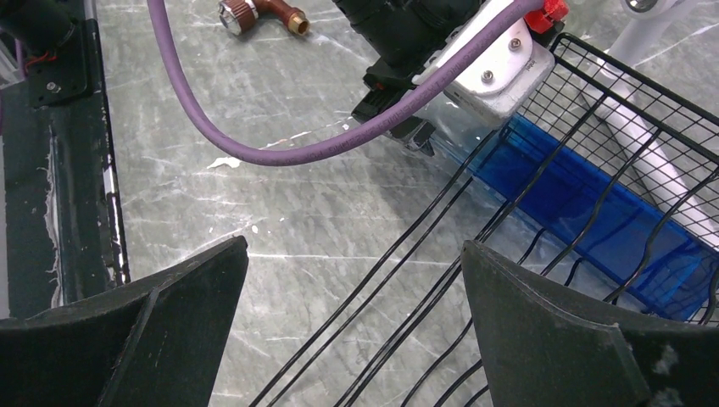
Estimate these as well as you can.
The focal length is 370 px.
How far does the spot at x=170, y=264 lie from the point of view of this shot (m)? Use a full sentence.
Measured from the camera, the spot at x=170, y=264 is 0.366 m away.
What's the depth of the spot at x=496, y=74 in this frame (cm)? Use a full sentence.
From where the picture was taken, the spot at x=496, y=74 is about 17.8 cm away.
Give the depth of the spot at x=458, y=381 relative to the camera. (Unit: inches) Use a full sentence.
The spot at x=458, y=381 has a depth from the camera of 12.3 in.
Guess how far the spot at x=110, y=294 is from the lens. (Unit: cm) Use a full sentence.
In this image, the depth of the spot at x=110, y=294 is roughly 8.8 cm.
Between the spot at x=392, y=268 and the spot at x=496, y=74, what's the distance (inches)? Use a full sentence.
From the spot at x=392, y=268 to the spot at x=496, y=74 it is 8.4 in.
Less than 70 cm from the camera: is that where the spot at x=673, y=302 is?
Yes
